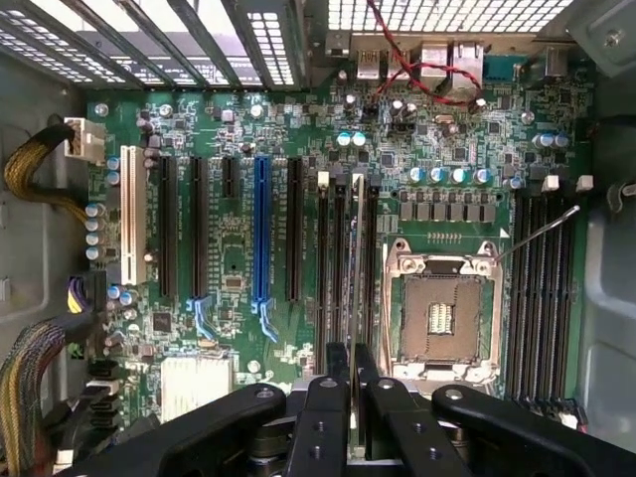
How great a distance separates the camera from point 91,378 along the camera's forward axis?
0.834 ft

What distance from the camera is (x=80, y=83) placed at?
24.0 cm

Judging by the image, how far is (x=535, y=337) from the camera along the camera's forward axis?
0.817 ft

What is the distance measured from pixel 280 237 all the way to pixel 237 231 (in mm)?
29

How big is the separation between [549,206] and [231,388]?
235 mm

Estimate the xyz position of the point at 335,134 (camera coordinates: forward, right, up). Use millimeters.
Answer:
(248, 11, 69)

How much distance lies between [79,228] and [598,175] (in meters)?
0.330

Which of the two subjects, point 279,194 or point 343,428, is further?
point 279,194

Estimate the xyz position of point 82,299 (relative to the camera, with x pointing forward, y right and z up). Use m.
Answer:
(0.221, -0.134, -0.032)

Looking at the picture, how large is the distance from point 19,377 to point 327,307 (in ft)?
0.534

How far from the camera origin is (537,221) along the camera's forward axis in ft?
0.798

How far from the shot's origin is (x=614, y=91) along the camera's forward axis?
0.225 meters

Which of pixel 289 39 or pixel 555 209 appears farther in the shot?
pixel 555 209

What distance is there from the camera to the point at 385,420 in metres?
0.091

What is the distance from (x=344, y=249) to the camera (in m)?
0.250

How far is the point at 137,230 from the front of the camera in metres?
0.243

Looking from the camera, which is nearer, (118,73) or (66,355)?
(118,73)

